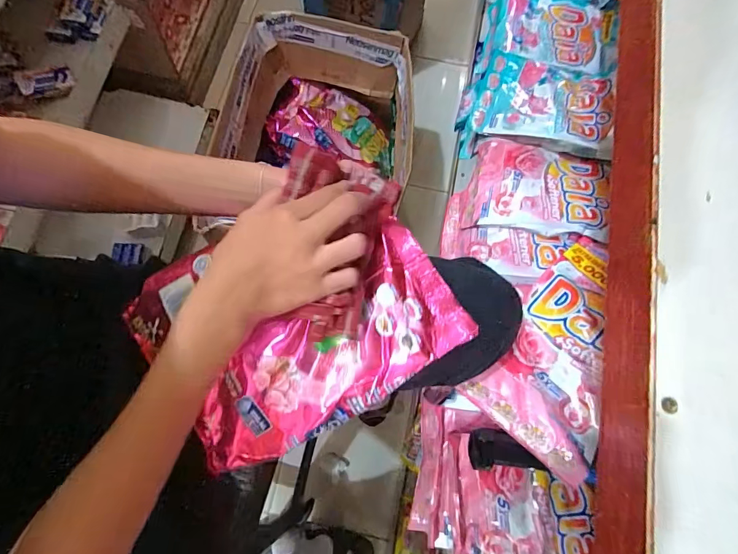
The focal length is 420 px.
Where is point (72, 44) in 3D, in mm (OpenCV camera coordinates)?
(-570, -446, 803)

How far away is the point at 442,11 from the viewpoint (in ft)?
4.662

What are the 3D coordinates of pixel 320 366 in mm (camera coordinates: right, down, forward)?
(-40, 74, 346)

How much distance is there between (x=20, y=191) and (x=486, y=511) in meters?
0.522

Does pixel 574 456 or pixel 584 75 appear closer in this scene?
pixel 574 456

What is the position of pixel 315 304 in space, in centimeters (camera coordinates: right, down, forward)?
(-4.2, 2.1, 32.4)

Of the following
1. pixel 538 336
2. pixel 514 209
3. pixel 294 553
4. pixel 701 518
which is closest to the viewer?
pixel 701 518

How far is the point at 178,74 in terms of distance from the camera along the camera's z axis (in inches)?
42.31

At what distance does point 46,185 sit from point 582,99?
63.8cm

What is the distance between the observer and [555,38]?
674 millimetres

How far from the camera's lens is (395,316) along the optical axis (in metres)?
0.346

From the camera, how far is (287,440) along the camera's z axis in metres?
0.360

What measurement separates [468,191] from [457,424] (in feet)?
1.022

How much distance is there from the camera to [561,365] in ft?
1.417

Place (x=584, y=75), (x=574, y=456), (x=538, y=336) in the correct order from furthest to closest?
1. (x=584, y=75)
2. (x=538, y=336)
3. (x=574, y=456)

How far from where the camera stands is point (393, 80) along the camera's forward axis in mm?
871

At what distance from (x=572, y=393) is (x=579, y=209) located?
237 mm

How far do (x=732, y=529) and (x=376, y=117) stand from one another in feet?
3.133

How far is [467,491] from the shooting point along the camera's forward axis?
1.474 feet

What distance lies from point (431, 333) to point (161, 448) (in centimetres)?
21.6

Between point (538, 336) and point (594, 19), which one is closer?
point (538, 336)

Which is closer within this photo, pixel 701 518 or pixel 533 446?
pixel 701 518

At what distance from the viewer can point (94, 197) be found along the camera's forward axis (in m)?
0.345
